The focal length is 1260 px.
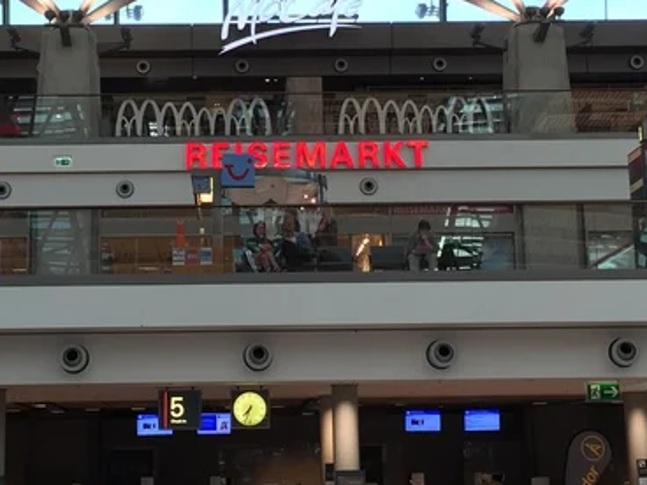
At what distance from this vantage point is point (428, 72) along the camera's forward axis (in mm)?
26064

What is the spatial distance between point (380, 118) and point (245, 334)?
8.71 metres

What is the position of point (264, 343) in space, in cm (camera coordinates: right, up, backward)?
(-65, -112, -1403)

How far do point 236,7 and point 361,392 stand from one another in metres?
11.3

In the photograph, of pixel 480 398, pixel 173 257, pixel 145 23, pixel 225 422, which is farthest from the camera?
pixel 145 23

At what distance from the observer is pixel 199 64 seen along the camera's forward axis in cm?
2589

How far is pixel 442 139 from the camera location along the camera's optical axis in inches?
855

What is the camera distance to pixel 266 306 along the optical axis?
1353 centimetres

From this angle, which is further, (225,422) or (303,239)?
(225,422)

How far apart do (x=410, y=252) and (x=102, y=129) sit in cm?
931

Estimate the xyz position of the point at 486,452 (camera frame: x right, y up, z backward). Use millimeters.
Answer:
(2976, -3848, -23471)

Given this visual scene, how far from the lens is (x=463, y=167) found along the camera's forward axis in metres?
21.7

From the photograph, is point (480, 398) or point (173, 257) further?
point (480, 398)

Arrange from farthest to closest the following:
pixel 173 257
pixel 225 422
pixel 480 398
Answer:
pixel 480 398 > pixel 225 422 > pixel 173 257

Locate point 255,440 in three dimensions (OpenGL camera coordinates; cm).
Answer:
(-124, -361, -2315)

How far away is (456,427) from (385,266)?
10.3 m

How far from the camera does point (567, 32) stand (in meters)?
25.8

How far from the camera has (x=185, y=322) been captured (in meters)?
13.4

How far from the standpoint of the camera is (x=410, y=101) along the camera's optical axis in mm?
22008

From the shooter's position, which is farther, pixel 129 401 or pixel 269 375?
pixel 129 401

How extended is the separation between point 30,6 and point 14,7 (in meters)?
3.79

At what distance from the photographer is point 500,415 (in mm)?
23281

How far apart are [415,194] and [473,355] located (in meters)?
7.82
